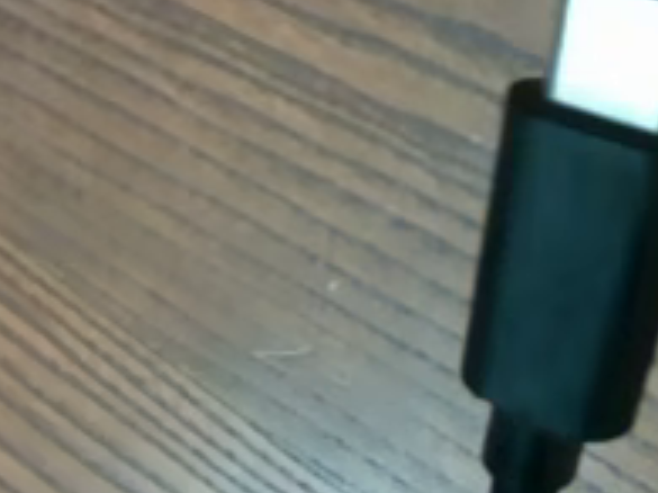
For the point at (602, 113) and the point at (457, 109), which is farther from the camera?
The point at (457, 109)
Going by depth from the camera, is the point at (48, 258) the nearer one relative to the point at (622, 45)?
No
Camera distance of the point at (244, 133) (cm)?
25.1 centimeters
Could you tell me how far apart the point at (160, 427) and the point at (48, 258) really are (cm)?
4.8 centimeters
